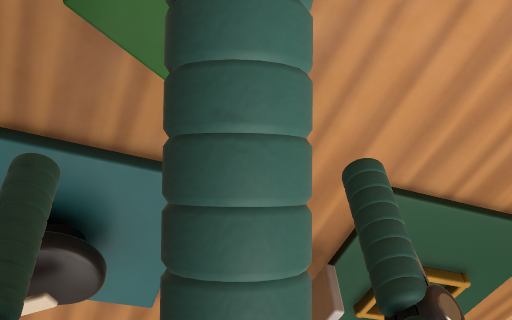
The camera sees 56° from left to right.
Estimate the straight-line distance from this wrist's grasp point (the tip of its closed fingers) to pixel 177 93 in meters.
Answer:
0.089

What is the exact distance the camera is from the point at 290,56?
41 mm

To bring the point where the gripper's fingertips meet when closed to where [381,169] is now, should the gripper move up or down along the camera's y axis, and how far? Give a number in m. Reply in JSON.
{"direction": "down", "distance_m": 0.021}

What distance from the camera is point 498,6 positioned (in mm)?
221

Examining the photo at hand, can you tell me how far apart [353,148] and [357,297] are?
14.8 centimetres

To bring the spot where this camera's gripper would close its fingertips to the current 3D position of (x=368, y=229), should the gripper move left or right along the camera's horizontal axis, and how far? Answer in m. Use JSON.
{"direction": "right", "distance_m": 0.044}

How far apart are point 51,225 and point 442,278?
263mm

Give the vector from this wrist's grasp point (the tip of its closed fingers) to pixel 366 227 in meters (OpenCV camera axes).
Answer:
(0.044, 0.037, 0.007)

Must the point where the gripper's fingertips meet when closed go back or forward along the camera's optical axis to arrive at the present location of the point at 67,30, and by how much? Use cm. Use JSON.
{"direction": "forward", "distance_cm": 8.6}

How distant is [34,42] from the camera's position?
0.716 ft

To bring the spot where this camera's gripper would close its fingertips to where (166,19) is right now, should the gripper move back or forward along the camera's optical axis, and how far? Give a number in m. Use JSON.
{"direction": "back", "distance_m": 0.086}

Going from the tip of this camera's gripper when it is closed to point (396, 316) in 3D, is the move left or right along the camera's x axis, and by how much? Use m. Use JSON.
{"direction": "right", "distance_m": 0.049}

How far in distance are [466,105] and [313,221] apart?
11.8 centimetres

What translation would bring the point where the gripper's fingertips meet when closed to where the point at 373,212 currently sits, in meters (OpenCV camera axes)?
(0.046, 0.033, 0.008)

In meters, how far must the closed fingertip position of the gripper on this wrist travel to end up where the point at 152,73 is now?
0.113

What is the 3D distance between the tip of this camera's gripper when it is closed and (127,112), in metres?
0.130

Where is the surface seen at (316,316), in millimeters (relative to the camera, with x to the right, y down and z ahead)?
(40, 103, 315)

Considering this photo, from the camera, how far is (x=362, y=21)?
221mm

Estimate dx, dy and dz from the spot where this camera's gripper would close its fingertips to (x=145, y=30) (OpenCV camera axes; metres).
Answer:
(-0.024, -0.025, 0.029)

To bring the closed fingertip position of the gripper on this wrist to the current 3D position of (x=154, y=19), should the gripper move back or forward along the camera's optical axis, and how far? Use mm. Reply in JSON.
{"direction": "forward", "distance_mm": 27}
